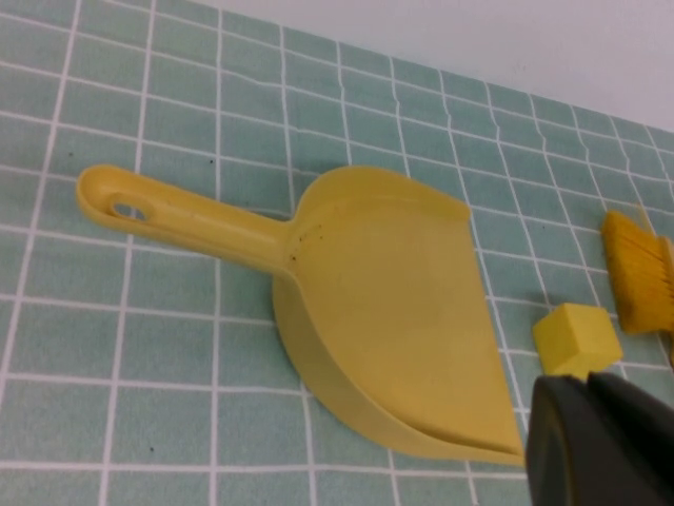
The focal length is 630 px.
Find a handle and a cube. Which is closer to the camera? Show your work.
Handle: at (172, 215), depth ≈ 30.5 cm
Cube: at (576, 339), depth ≈ 39.8 cm
Depths: 30.5 < 39.8
Answer: handle
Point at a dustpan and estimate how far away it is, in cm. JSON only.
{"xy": [380, 306], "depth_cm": 39.6}
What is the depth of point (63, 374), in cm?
30.5
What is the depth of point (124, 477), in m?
0.291
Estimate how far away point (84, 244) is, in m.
0.346
